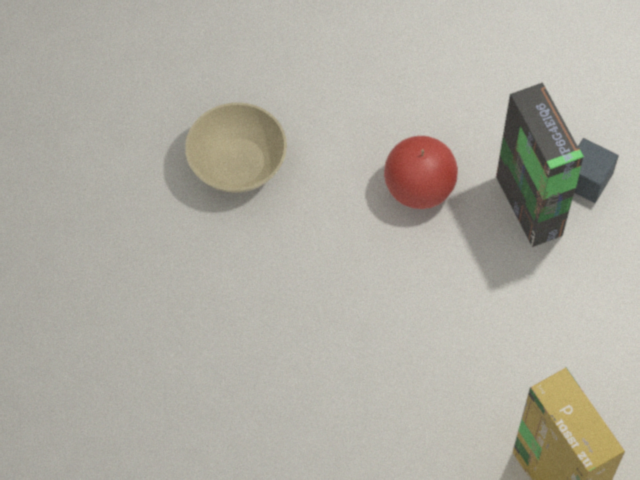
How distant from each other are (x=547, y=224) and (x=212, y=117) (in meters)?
0.384

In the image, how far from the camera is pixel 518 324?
1.740m

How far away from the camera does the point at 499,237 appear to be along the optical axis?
178.6cm

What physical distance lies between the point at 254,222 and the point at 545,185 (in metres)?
0.329

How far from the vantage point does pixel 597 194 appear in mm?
1783

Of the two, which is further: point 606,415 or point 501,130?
point 501,130

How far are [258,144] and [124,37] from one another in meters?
0.214

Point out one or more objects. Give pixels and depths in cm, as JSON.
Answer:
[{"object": "bowl", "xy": [236, 147], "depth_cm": 183.5}, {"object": "block", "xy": [594, 170], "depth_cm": 177.2}]

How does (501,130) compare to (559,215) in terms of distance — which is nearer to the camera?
(559,215)

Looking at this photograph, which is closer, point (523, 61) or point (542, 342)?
point (542, 342)

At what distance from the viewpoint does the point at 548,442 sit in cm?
154.6

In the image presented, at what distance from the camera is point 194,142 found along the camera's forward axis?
1.813 m

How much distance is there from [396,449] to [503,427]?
0.366ft

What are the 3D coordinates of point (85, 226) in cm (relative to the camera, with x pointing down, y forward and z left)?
(-1.5, 179.8, 25.4)

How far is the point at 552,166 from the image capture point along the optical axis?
1.626 meters

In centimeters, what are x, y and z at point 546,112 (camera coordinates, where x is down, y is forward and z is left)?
(-12.7, 165.3, -22.5)

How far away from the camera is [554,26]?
1906 millimetres

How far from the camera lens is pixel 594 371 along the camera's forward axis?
1.715 m
